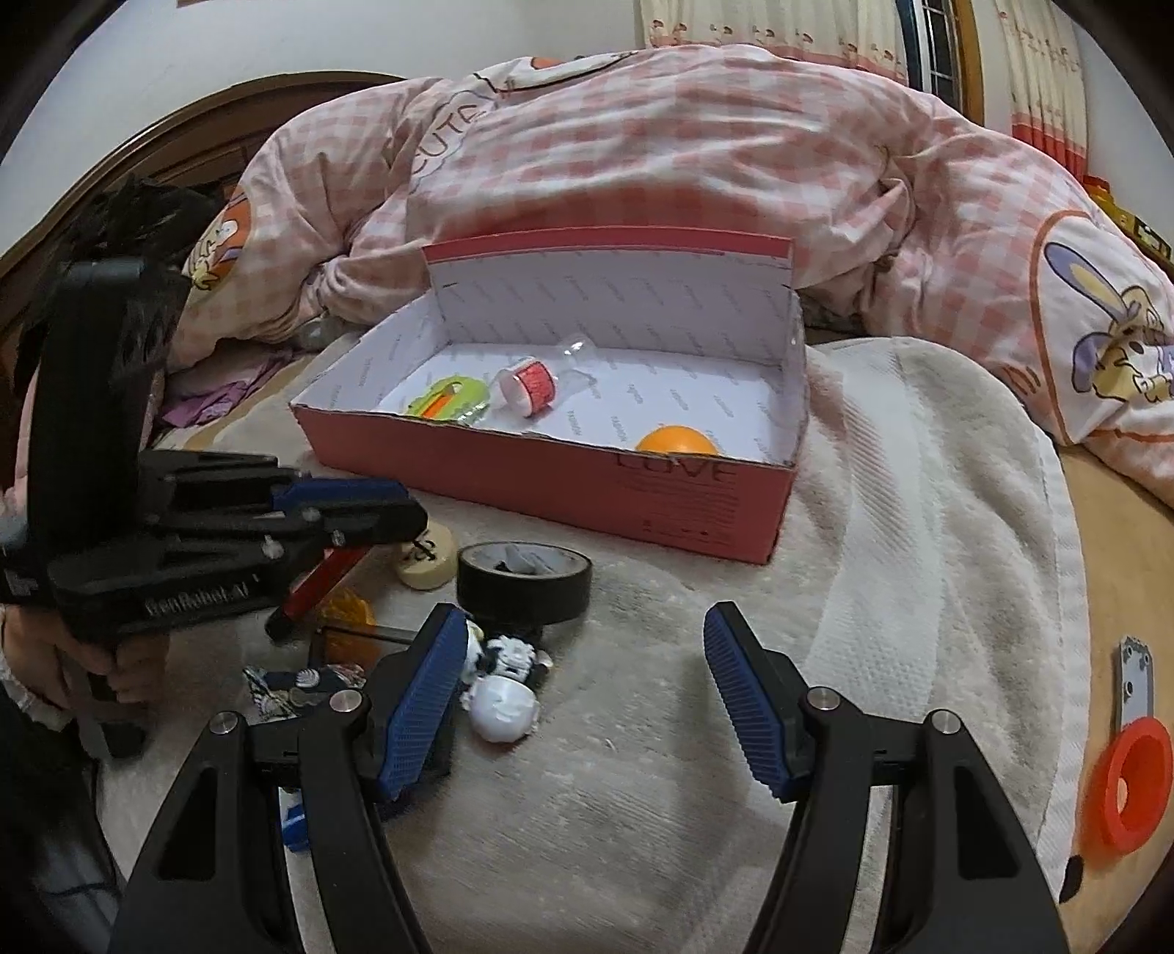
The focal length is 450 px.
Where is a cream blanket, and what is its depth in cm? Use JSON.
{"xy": [923, 581], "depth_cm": 13.8}
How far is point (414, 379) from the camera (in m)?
0.325
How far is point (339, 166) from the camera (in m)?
0.359
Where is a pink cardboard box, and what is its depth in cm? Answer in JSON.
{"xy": [690, 316], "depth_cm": 28.0}
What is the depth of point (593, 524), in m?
0.194
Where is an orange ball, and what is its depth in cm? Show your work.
Location: (674, 439)
Edges: (642, 438), (710, 441)
Span in pixels = √((710 − 642)² + (441 − 438)²) = 68 px
Actual span ≈ 2.8 cm
Depth = focal length × actual span / span in pixels = 450 × 2.8 / 68 = 18.5 cm
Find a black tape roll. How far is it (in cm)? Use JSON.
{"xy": [511, 584], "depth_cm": 13.8}
